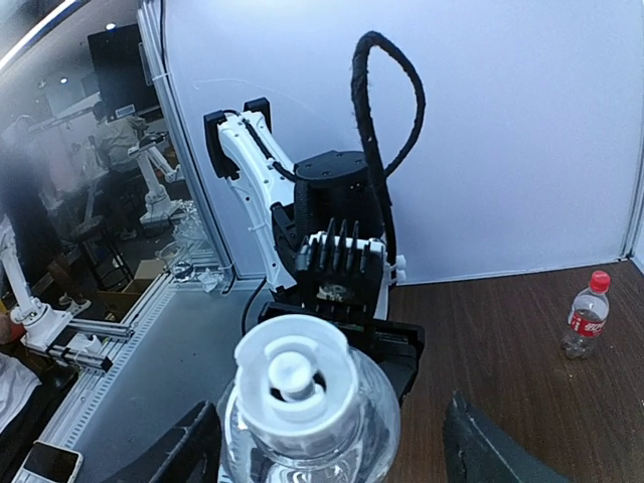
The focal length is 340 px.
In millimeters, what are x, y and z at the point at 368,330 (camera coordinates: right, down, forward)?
(24, 51, 186)

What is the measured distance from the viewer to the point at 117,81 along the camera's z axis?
25.15 inches

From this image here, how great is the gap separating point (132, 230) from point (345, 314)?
381.3cm

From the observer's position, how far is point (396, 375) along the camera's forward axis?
6.68 inches

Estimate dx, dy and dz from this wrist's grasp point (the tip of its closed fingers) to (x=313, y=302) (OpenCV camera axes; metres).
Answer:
(-0.008, -0.024, 0.074)

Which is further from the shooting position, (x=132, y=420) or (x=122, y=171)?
(x=122, y=171)

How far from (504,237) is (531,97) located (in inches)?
11.95

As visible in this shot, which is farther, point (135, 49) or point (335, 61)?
point (135, 49)

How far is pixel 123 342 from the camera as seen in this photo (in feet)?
2.323

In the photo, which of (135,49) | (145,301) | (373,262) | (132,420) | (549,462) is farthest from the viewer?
(145,301)

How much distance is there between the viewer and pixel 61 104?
2.934 meters

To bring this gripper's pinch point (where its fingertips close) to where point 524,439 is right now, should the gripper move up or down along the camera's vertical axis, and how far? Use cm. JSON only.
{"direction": "down", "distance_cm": 22.2}

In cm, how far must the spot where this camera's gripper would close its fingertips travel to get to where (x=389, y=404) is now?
2.8

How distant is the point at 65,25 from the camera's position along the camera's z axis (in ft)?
8.773

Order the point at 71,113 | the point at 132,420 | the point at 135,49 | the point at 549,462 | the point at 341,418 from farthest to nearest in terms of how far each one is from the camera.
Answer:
the point at 71,113, the point at 135,49, the point at 132,420, the point at 549,462, the point at 341,418

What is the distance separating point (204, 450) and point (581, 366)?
584 mm

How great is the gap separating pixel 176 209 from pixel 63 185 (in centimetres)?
244.2

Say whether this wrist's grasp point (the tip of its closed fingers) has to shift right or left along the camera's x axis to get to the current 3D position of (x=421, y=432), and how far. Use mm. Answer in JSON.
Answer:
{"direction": "right", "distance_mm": 132}

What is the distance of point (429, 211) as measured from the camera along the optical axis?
0.672m

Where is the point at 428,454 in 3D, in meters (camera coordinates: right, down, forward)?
(0.138, 0.292, 0.387)

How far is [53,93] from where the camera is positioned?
2.810 metres

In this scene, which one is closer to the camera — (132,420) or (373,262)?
(373,262)

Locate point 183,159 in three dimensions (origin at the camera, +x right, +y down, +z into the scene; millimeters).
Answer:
(-310, -173, 682)

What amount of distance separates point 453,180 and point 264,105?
1.285ft

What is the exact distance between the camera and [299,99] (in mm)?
596

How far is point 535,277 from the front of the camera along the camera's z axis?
631 millimetres

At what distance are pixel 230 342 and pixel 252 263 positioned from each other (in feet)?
0.746
